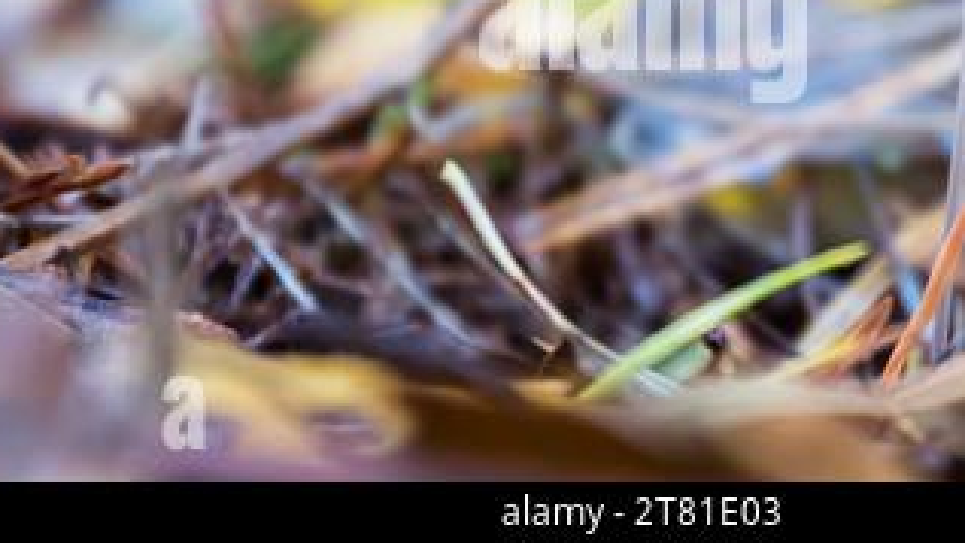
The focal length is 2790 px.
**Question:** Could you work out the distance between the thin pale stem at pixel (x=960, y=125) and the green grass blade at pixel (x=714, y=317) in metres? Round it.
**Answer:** 0.03 meters.

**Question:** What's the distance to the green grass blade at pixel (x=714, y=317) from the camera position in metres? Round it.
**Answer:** 0.23 meters.

